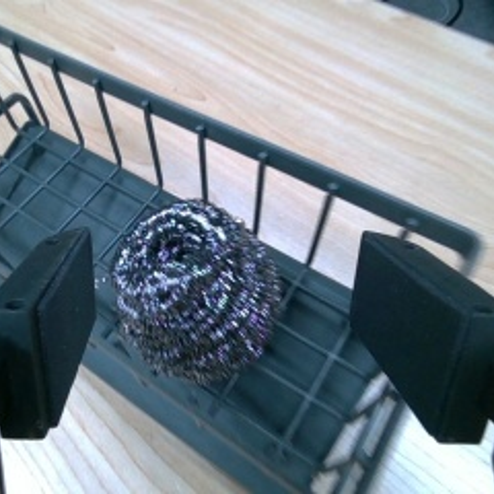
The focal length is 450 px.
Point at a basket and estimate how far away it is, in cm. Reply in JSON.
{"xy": [19, 149], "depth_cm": 26.2}
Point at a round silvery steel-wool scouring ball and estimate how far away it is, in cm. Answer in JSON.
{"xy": [194, 276], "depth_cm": 13.8}
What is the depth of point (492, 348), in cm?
6.7
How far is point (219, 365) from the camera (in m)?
0.145
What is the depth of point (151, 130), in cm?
19.0
